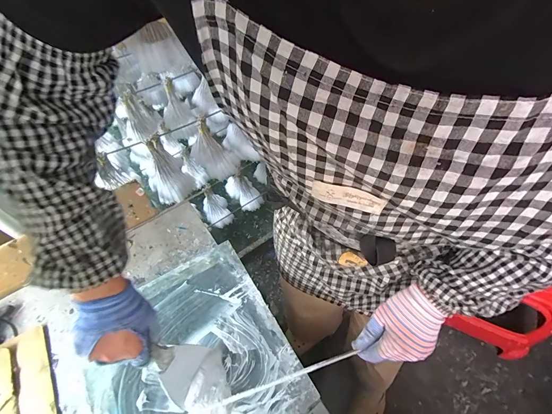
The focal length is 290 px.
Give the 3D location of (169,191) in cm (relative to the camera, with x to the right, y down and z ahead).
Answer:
(-32.0, -4.7, 88.3)

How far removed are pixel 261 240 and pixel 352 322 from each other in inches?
25.32

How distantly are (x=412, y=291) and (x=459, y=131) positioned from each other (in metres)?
0.299

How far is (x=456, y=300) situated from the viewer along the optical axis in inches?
14.10

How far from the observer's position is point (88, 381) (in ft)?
1.663

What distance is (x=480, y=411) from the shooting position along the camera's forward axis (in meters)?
1.004

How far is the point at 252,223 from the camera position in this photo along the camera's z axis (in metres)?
1.485

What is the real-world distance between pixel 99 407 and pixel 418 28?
0.644 m

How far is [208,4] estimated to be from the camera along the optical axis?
0.592 feet

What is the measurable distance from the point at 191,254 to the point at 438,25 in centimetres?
59.7

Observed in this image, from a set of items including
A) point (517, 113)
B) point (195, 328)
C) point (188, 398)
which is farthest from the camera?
point (195, 328)

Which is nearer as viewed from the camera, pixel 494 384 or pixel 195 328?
pixel 195 328

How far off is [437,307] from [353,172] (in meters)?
0.276

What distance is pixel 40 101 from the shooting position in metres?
0.263

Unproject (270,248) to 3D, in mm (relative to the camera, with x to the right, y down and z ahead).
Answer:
(-27, 200, 1413)

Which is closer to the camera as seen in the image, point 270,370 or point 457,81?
point 457,81

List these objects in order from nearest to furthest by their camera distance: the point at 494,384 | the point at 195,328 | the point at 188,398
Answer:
the point at 188,398
the point at 195,328
the point at 494,384

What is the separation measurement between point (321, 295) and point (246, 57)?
545 millimetres

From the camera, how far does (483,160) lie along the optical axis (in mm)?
180

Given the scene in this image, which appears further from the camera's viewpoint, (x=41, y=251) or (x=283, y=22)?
(x=41, y=251)

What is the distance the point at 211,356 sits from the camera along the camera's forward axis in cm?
51.1

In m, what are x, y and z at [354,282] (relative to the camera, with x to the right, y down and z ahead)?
(0.134, 0.128, 0.500)

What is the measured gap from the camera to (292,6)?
6.64 inches
